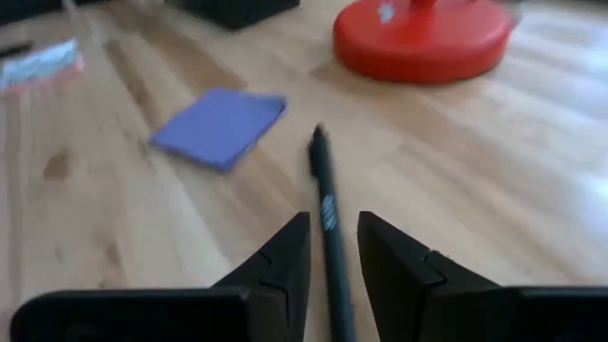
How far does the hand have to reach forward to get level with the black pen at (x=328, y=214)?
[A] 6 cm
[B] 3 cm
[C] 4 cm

C

